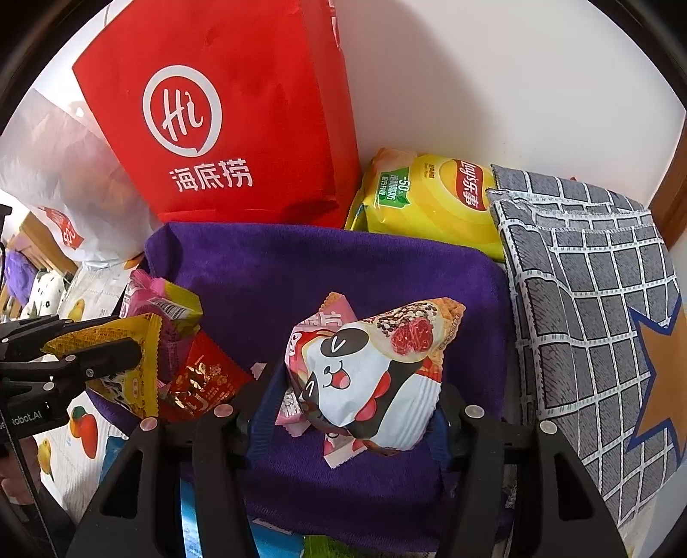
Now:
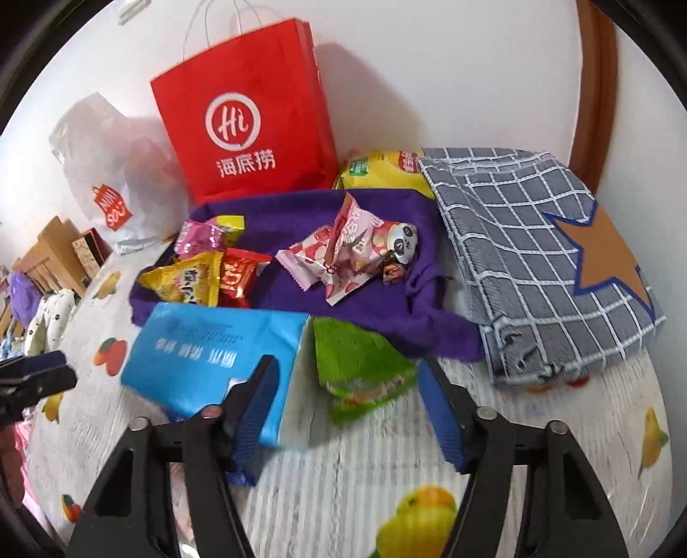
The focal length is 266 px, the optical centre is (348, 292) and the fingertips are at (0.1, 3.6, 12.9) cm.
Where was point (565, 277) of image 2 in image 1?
[628, 424]
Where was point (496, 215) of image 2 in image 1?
[583, 314]
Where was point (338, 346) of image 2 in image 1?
out of view
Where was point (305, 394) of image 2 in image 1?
out of view
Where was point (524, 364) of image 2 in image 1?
out of view
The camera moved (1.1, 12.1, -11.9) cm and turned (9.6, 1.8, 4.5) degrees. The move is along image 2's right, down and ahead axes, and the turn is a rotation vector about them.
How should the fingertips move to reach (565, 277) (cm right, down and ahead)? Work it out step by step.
In image 1: (628, 424)
Lens distortion: too large to triangulate
Depth by eye ≈ 20.5 cm
Right of the camera ≈ 22.3 cm
Down from the camera ≈ -1.6 cm
Offset = (right, down, depth) − fingertips = (22.3, -1.6, 20.5) − (0.1, 3.6, 12.9) = (22.2, -5.2, 7.6) cm
Is that point where the fingertips would close? no
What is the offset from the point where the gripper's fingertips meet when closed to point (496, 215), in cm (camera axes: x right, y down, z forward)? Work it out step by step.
In image 1: (583, 314)
Lens distortion: too large to triangulate
Depth by eye ≈ 26.8 cm
Right of the camera ≈ 17.4 cm
Down from the camera ≈ -9.1 cm
Offset = (right, down, depth) − fingertips = (17.4, -9.1, 26.8) − (0.1, 3.6, 12.9) = (17.3, -12.7, 13.9) cm
Is that point where the fingertips would close? no
